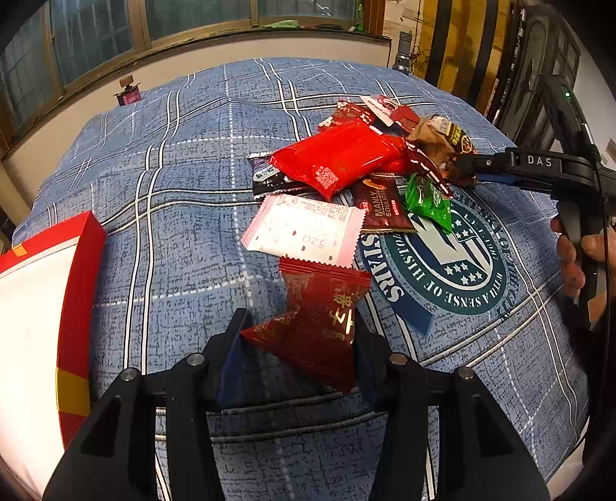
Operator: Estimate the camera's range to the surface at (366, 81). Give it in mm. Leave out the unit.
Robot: 284
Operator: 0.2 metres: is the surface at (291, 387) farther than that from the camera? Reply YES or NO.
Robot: NO
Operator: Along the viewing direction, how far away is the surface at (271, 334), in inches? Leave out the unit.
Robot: 3.9
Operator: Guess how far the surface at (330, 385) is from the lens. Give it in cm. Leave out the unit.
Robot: 9.5
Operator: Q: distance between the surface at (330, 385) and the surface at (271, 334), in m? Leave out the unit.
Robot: 0.036
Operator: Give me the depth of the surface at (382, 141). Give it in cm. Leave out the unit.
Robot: 19.0
